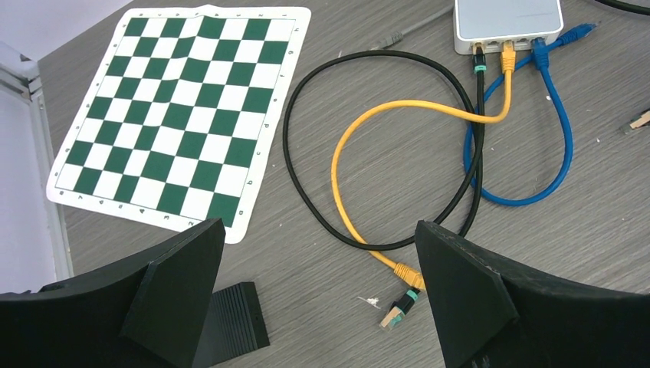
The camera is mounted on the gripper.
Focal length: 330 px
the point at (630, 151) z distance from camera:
309 millimetres
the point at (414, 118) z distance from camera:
370 millimetres
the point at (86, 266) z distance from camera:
413 millimetres
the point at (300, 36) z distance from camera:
443 millimetres
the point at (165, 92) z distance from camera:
469 millimetres
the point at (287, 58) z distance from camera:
437 millimetres
